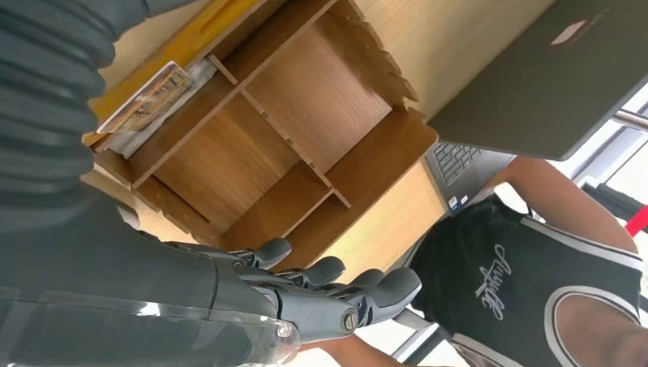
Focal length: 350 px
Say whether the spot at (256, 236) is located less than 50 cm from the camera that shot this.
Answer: Yes
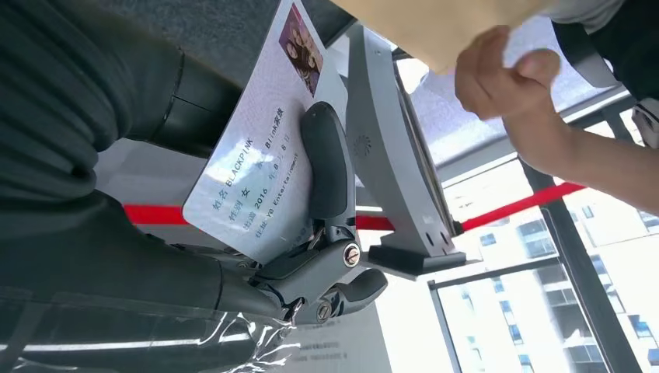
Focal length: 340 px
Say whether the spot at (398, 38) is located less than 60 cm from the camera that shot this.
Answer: Yes
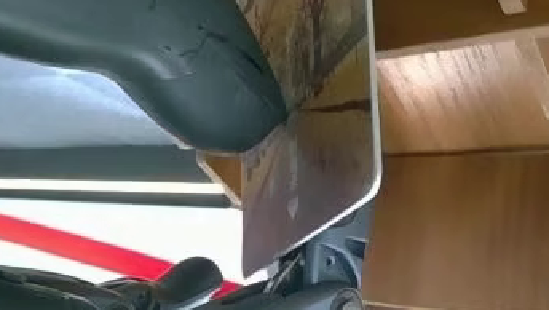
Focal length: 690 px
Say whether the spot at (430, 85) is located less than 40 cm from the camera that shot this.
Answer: Yes
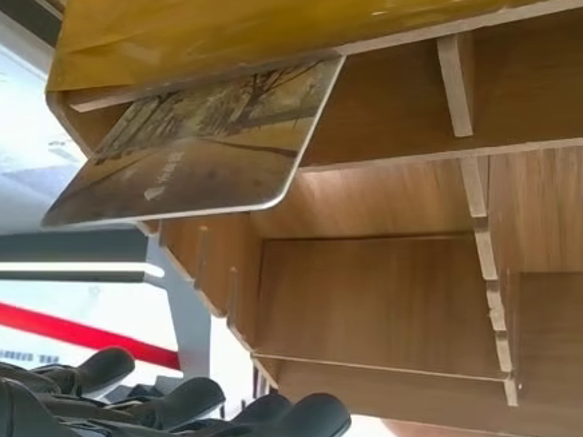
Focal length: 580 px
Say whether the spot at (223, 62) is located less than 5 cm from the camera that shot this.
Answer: No
